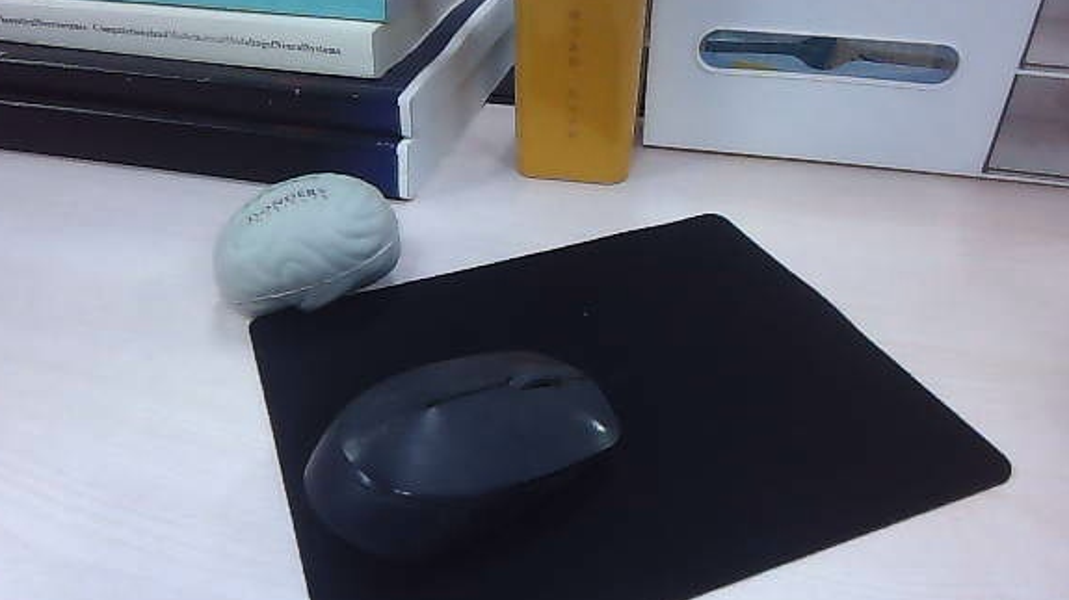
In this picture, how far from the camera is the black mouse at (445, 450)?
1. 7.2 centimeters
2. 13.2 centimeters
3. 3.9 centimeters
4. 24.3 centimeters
4
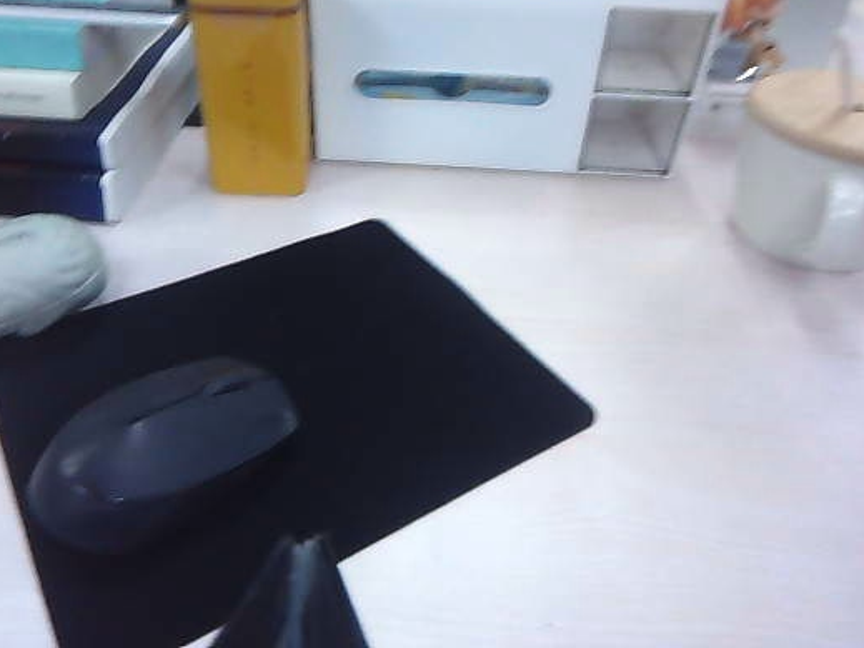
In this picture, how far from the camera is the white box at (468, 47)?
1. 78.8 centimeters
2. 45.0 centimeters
2
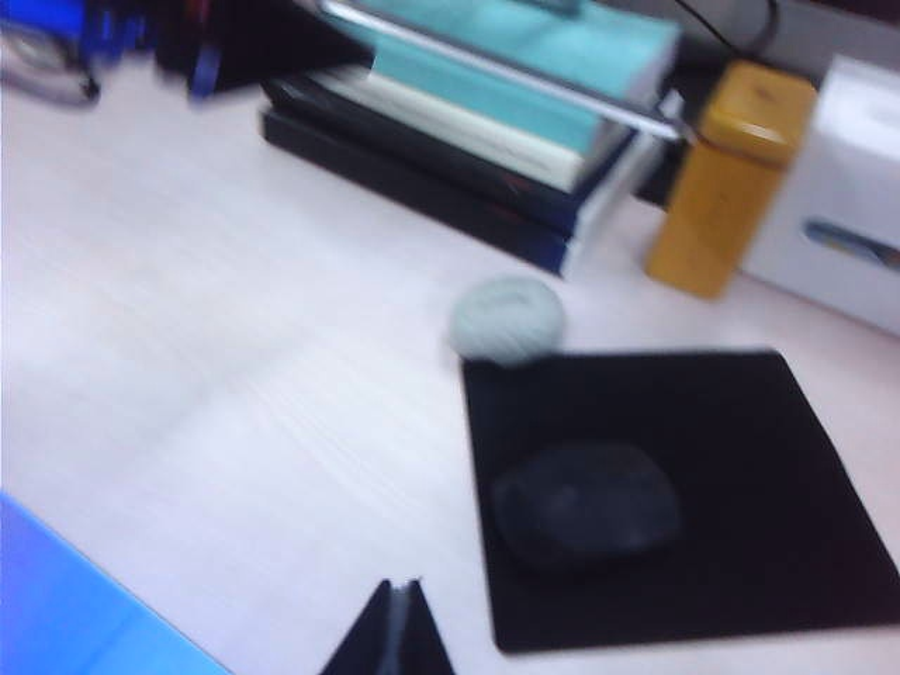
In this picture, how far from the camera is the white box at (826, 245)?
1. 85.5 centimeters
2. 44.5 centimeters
2
